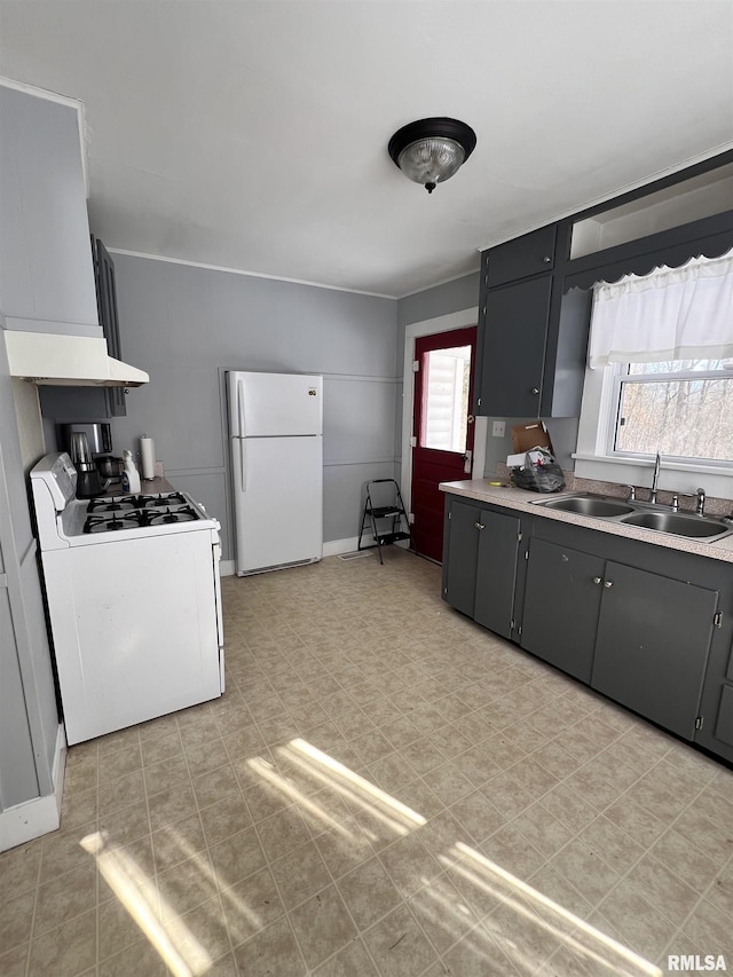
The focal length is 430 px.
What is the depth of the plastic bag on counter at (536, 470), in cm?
273.8
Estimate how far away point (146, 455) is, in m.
3.209
